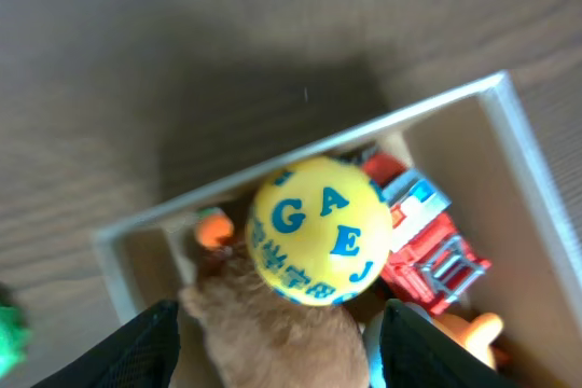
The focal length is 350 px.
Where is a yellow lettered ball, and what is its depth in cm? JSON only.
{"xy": [318, 227], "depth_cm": 14.7}
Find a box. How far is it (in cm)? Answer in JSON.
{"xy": [459, 135], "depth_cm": 18.6}
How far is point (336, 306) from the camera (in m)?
0.182
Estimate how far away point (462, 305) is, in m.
0.247
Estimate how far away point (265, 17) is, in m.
0.251
